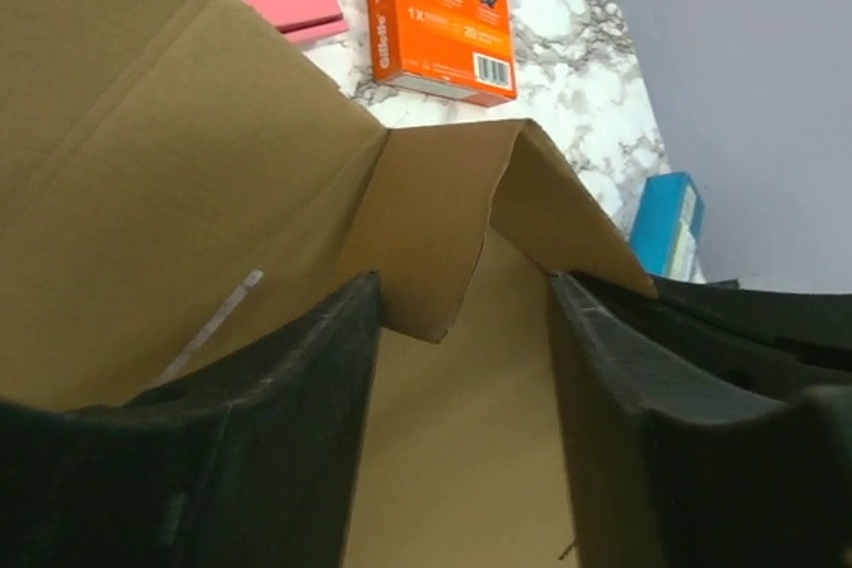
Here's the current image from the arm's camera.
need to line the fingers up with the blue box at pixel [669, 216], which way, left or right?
right
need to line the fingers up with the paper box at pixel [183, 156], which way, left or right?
left
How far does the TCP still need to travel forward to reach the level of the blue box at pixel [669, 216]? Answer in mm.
248 mm
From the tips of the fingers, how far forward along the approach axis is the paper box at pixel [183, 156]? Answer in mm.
18 mm
